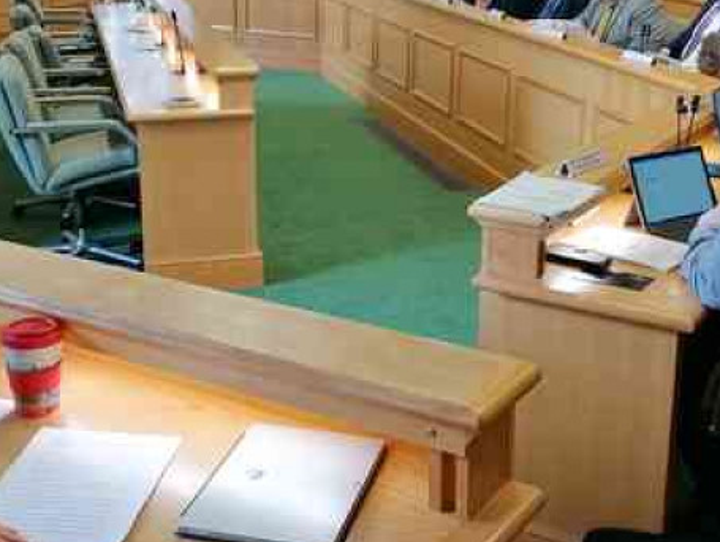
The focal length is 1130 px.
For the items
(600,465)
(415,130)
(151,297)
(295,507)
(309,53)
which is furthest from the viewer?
(309,53)

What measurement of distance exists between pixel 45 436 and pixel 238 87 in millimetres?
2949

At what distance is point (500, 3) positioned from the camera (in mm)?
7384

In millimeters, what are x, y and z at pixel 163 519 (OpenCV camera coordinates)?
(-264, 330, 1543)

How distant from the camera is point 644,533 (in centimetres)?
262

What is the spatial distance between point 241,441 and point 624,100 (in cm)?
338

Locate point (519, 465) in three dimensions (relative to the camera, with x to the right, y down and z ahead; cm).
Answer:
(39, 47, 285)

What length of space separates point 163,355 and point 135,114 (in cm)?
272

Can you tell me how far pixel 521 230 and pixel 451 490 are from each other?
3.87ft

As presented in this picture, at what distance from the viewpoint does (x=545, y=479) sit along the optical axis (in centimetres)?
282

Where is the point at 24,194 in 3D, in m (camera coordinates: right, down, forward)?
(-1.77, -0.40, 5.89)

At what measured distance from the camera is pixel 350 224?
545 cm

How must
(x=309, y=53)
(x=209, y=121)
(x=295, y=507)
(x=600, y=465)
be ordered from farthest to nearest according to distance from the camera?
(x=309, y=53), (x=209, y=121), (x=600, y=465), (x=295, y=507)

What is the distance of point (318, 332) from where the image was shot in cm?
174

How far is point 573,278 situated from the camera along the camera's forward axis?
2744 millimetres

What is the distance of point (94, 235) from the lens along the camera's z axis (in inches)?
203

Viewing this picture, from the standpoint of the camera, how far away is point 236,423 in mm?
1783

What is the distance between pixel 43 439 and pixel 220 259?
9.56 ft

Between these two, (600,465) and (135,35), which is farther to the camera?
(135,35)

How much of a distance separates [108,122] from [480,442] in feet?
10.4

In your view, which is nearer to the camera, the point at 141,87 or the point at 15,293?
the point at 15,293

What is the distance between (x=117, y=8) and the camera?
8025 millimetres

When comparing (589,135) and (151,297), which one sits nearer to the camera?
(151,297)
